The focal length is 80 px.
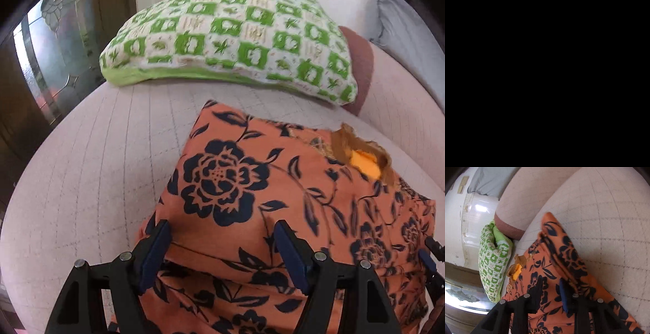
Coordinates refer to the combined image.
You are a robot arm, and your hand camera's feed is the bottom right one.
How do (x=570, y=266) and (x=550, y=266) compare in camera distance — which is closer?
(x=570, y=266)

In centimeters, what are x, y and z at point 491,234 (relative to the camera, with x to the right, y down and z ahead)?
(-34.0, -10.6, 40.4)

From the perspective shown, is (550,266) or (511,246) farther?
(511,246)

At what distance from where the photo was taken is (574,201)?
150mm

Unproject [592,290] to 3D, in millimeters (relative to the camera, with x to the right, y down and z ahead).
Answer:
(50, 44, 73)

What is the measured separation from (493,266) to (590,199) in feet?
1.47

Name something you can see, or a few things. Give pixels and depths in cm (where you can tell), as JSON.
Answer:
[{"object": "pink backrest", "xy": [529, 195], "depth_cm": 27.8}, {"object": "grey cloth", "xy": [486, 179]}, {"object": "garment", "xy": [549, 268], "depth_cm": 13.6}]

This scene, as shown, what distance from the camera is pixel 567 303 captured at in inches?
2.56

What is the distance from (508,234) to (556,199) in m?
0.30

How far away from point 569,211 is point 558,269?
121mm

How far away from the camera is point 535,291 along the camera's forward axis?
0.279 ft

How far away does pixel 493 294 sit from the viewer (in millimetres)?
395

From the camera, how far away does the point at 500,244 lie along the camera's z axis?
0.35 metres

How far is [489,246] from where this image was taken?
12.86 inches

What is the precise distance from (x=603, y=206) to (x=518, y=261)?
267 millimetres

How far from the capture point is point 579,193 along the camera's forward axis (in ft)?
0.47

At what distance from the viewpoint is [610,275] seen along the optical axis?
70 mm

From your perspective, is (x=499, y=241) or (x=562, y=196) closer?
(x=562, y=196)
